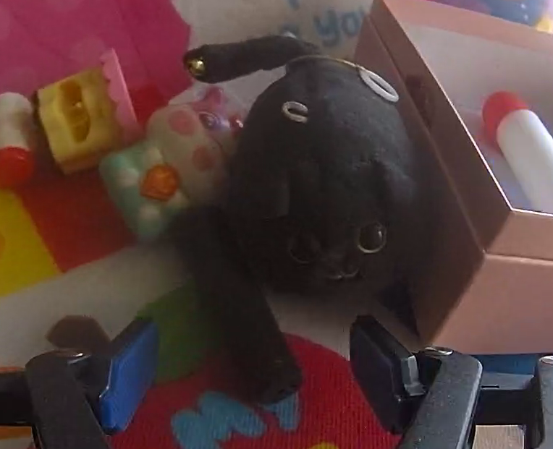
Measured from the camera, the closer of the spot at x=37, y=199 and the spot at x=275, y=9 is the spot at x=37, y=199.
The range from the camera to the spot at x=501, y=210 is 154 mm.
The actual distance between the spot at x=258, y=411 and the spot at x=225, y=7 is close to 227 mm.
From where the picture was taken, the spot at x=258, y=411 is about 169 mm away.
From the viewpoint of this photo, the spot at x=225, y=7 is 296 mm away.
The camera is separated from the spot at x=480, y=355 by 197 mm.
